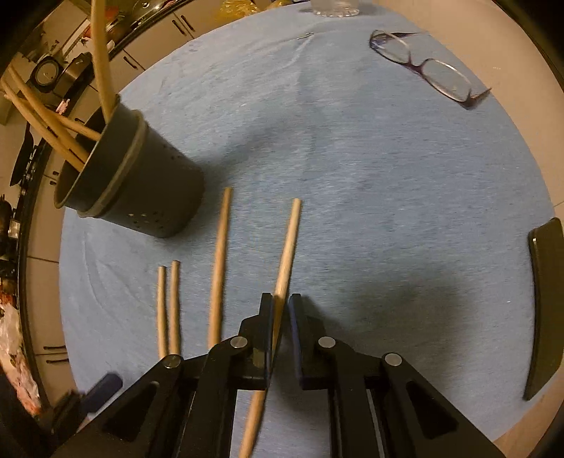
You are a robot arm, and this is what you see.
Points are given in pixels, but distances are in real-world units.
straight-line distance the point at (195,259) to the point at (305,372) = 11.6 cm
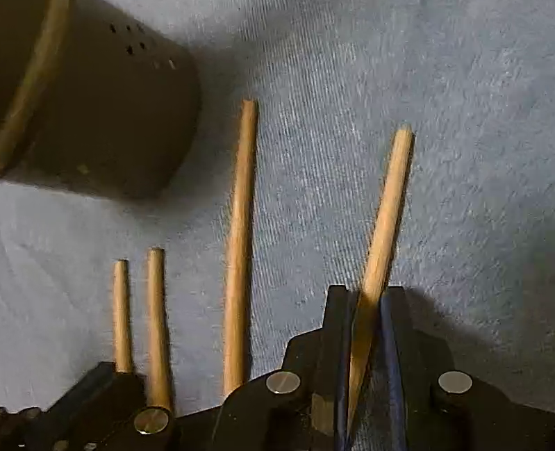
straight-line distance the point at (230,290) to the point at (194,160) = 5.3 cm
